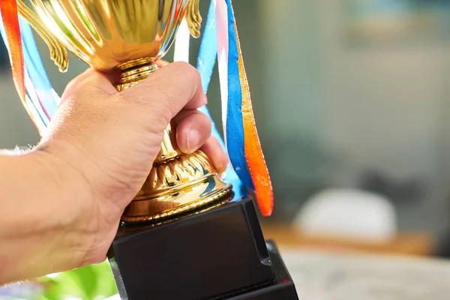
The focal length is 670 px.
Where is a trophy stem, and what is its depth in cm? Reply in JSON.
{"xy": [171, 169], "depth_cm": 37.0}
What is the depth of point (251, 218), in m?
0.36
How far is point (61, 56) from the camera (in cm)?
39.1
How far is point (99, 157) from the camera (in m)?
0.33
